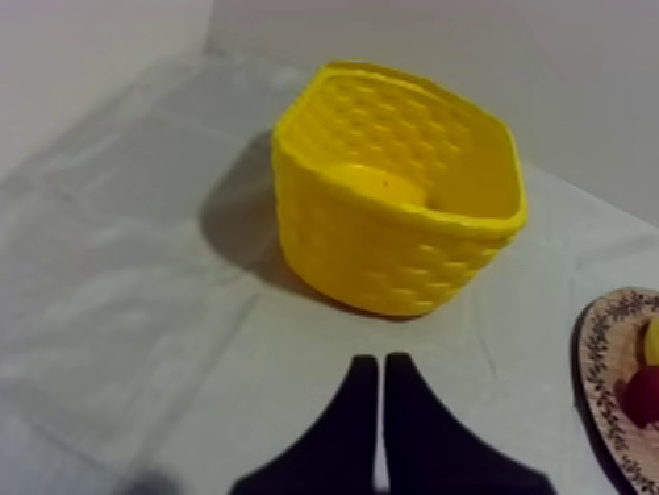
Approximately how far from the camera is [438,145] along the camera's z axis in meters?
0.51

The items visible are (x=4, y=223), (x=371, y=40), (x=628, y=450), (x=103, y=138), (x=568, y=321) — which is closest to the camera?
(x=628, y=450)

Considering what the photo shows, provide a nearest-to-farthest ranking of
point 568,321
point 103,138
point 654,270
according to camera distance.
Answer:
point 568,321 → point 103,138 → point 654,270

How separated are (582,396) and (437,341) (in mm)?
133

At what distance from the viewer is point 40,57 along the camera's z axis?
0.42 metres

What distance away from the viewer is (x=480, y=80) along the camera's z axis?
64.9cm

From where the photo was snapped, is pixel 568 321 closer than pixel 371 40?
Yes

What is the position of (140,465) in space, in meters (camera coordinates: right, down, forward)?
(-0.112, 0.125, 0.262)

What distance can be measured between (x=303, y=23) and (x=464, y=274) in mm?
481

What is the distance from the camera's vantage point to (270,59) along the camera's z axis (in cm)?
70.5

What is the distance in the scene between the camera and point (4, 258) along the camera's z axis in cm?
35.0

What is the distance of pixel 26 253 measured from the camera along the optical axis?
0.36 meters

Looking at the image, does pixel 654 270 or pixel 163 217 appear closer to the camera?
pixel 163 217

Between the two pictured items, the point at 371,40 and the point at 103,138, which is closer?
the point at 103,138

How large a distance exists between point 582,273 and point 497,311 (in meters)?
0.15

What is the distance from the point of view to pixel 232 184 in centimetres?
48.4

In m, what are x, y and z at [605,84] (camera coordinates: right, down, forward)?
(0.372, -0.224, 0.594)

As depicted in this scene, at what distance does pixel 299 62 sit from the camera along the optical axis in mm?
710

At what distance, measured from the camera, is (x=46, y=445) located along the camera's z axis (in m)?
0.25

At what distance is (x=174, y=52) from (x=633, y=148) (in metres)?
0.67

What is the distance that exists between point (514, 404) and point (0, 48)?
535 millimetres

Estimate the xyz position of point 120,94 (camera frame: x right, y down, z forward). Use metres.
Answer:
(-0.258, -0.186, 0.565)

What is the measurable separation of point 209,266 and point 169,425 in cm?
14.5
